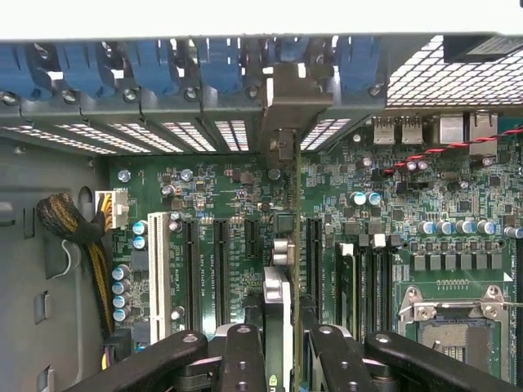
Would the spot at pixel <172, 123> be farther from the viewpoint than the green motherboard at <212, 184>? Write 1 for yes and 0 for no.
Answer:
0
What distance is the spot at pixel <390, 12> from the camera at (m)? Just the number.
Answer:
0.065
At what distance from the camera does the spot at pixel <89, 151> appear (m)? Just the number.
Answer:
0.185
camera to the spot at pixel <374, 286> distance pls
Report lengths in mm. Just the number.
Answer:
214
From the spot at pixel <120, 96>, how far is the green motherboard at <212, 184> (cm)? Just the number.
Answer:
11.3
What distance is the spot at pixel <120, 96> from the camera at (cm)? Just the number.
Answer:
10.6
